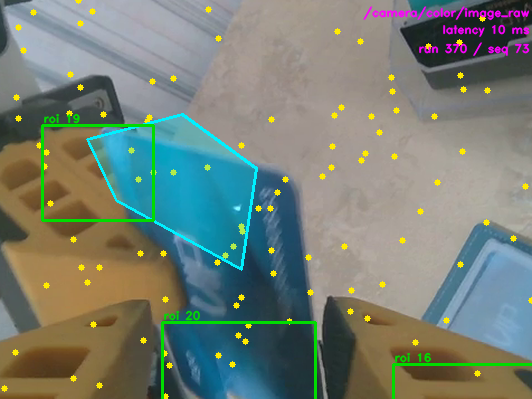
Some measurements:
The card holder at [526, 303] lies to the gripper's right.
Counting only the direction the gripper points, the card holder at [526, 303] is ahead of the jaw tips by 3.7 inches.
